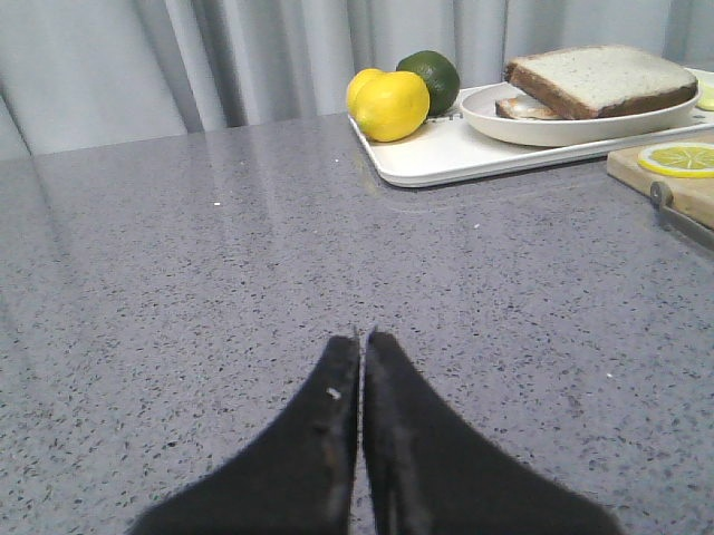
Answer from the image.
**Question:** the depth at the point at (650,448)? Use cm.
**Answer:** About 18.2cm

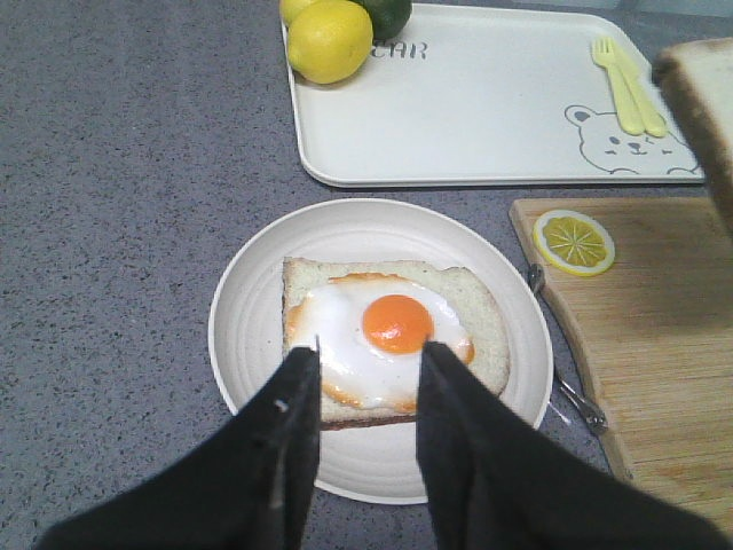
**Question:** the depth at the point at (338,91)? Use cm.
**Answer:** About 50.1cm

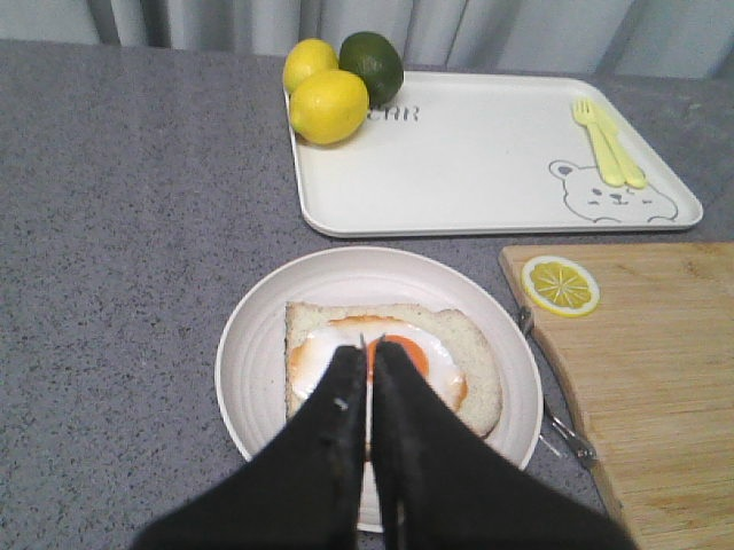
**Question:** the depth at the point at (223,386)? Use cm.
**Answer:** About 32.2cm

